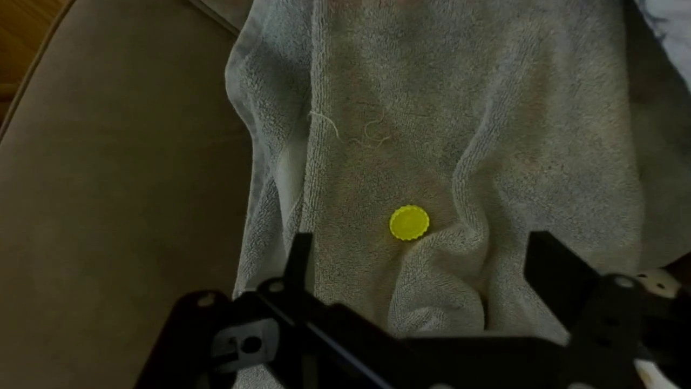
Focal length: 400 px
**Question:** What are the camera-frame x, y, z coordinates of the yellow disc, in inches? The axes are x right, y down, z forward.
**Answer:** (1.9, 0.8, 12.3)

